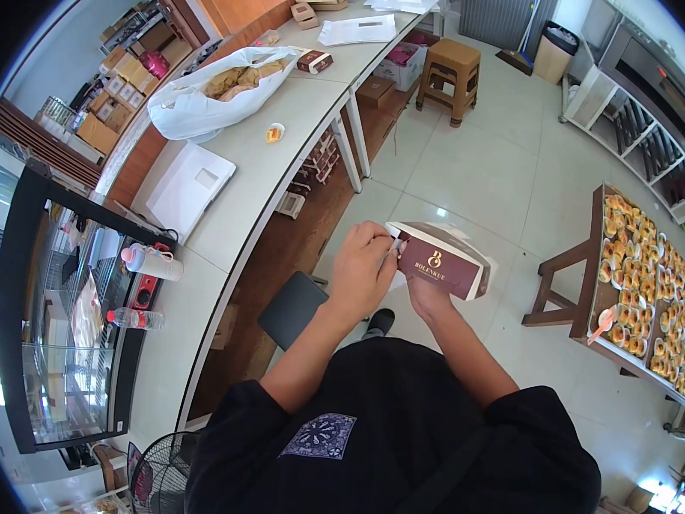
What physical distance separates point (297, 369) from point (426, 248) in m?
0.23

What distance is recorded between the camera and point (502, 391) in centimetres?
29.8

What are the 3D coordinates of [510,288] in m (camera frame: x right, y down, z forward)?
(0.997, 0.172, 1.337)

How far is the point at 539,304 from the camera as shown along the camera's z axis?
1169mm

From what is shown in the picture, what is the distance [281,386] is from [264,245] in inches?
56.72

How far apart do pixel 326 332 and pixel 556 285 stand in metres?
1.48

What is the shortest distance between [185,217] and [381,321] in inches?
42.17

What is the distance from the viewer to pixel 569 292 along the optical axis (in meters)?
1.11

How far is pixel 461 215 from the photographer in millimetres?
1518

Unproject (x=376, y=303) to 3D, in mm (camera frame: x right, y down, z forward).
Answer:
(40, 56, 313)

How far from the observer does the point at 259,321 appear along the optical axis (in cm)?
115.2

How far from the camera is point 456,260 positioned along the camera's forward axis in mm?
300

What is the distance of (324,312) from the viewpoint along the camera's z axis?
0.33m

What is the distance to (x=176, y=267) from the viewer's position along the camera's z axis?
2.453ft

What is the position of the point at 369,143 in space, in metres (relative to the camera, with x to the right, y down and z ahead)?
(0.175, -0.793, 1.713)

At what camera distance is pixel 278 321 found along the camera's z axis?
107.8 centimetres
